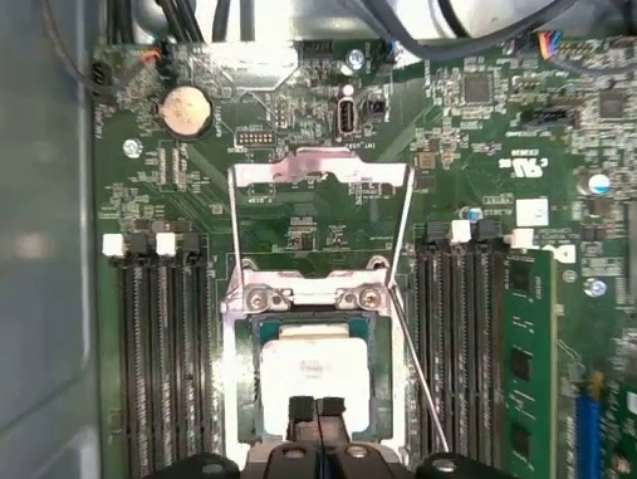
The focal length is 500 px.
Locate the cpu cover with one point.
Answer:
[322,176]

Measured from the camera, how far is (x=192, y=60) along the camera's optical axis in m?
0.20

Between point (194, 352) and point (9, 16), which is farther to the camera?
point (194, 352)

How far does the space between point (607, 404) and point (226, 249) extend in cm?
16.5

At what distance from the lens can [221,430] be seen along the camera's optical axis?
0.688 feet

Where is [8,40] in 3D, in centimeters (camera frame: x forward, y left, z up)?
(14.4, 9.5, 6.1)

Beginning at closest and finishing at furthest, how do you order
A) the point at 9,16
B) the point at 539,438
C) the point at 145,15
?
the point at 9,16, the point at 539,438, the point at 145,15

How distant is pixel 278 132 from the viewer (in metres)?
0.21

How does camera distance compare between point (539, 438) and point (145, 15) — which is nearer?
point (539, 438)

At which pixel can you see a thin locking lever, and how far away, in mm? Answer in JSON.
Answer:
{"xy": [421, 376], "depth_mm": 212}

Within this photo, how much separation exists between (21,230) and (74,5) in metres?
0.10

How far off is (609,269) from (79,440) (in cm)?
23.1

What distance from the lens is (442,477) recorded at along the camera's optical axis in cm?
10.5

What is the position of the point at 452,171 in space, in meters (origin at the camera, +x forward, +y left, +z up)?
(0.214, -0.057, 0.029)

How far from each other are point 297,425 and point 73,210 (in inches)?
4.76

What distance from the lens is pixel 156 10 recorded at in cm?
21.8

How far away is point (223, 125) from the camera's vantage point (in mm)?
207

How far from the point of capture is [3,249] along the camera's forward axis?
0.461 ft

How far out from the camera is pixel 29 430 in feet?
0.51
